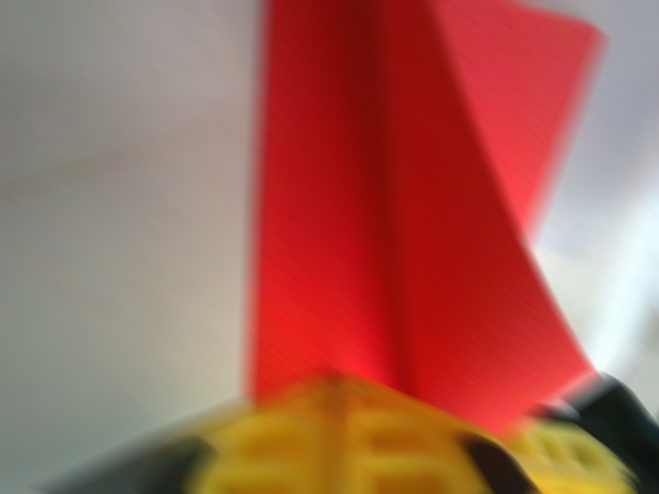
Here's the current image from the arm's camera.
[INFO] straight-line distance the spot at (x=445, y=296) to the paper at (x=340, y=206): 42 millimetres
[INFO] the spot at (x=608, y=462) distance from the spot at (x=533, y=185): 101 millimetres
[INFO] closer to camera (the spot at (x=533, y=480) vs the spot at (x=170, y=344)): The spot at (x=170, y=344)
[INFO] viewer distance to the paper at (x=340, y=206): 71 millimetres
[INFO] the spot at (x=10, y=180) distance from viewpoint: 40 millimetres
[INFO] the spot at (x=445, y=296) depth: 97 millimetres
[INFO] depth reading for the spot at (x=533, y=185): 119 millimetres
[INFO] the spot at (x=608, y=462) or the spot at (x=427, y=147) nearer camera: The spot at (x=427, y=147)
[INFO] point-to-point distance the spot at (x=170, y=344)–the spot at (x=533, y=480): 126 millimetres
